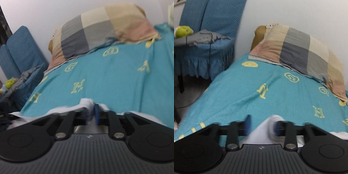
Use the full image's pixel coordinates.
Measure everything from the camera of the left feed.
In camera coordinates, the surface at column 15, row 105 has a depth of 74.9 cm.
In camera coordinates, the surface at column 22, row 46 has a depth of 84.6 cm.
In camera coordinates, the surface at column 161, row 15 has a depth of 52.9 cm.
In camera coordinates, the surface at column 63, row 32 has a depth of 56.9 cm.
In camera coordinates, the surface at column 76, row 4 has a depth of 61.6 cm.
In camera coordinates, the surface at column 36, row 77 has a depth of 74.5 cm.
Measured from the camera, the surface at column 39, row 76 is 77.6 cm away.
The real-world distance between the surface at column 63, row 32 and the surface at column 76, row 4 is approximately 33.5 cm.
